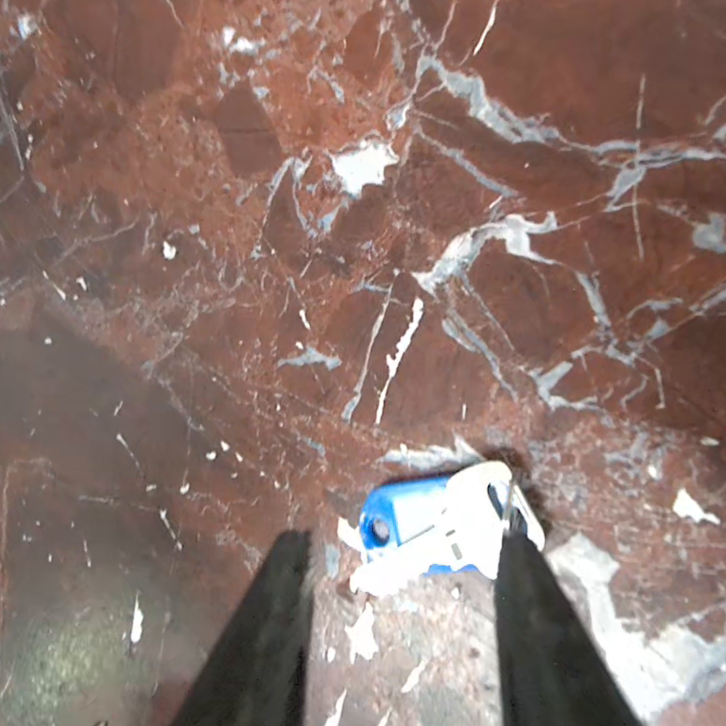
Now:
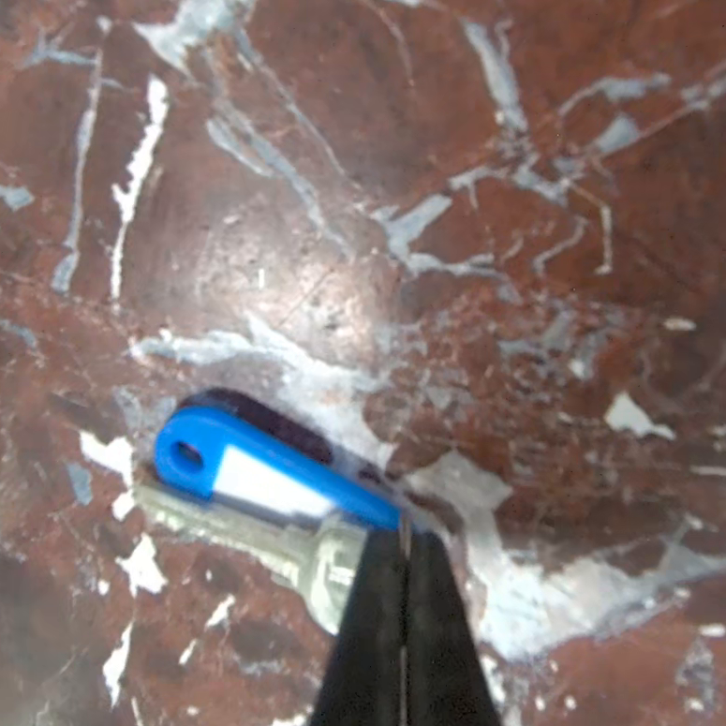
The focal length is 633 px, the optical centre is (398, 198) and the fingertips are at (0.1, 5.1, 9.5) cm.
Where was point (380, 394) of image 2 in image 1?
[531, 490]
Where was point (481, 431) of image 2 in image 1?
[595, 518]
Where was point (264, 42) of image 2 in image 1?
[475, 281]
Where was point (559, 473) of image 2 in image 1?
[649, 551]
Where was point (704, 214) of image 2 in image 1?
[711, 372]
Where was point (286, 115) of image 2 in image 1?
[484, 317]
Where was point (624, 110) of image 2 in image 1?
[660, 315]
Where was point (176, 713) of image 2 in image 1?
out of view
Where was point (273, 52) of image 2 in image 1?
[479, 286]
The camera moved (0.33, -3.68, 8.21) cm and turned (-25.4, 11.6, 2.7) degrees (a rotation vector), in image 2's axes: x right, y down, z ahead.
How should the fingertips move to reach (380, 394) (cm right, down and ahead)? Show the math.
Match in image 1: (531, 490)
Lens distortion: small
With the camera's turn undone = (531, 490) rotated by (25.4, -11.6, -2.7) degrees = (399, 185)
Shift in y = 185 - 394 = -209 px
Pixels from centre = 185 - 198 = -13 px
Depth = (focal length · move down - pixels from centre · move ahead) / shift = (633 · (-3.68) - (-13) · 8.21) / (-209) = (-2329.44 - (-106.73)) / (-209) = -2222.71 / (-209) = 10.6 cm
Right of the camera ≈ -0.3 cm
Down from the camera ≈ 3.1 cm
From the fingertips = (right, down, depth) - fingertips = (-0.3, 3.1, 10.6) - (0.1, 5.1, 9.5) = (-0.4, -2.0, 1.1) cm
Is that point where the fingertips would close? no
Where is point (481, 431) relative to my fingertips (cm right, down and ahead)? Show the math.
Match in image 1: (595, 518)
Lens distortion: small
With the camera's turn undone = (595, 518) rotated by (25.4, -11.6, -2.7) degrees = (453, 202)
Shift in y = 202 - 431 = -229 px
Pixels from centre = 202 - 198 = 4 px
Depth = (focal length · move down - pixels from centre · move ahead) / shift = (633 · (-3.68) - 4 · 8.21) / (-229) = (-2329.44 - 32.84) / (-229) = -2362.28 / (-229) = 10.3 cm
Right of the camera ≈ 1.3 cm
Down from the camera ≈ 3.5 cm
From the fingertips = (right, down, depth) - fingertips = (1.3, 3.5, 10.3) - (0.1, 5.1, 9.5) = (1.2, -1.6, 0.8) cm
Is that point where the fingertips would close? maybe
